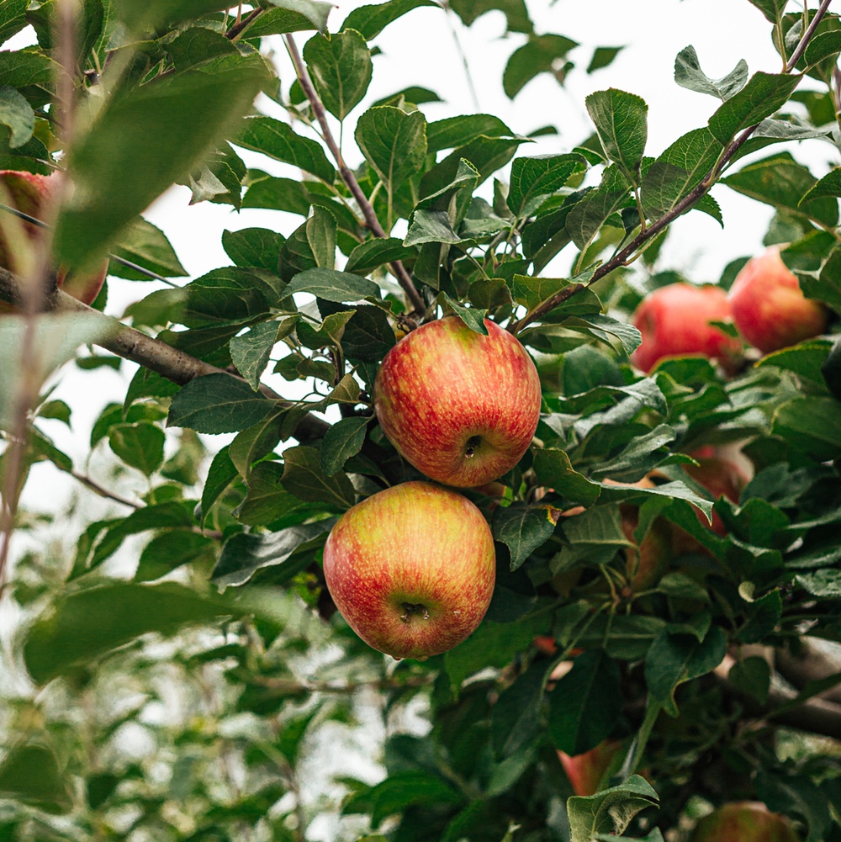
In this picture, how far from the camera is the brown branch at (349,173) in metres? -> About 0.591 m
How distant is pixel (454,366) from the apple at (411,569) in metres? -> About 0.089 m
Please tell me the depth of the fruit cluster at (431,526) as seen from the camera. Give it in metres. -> About 0.524 m
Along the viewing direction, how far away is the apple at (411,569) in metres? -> About 0.518 m
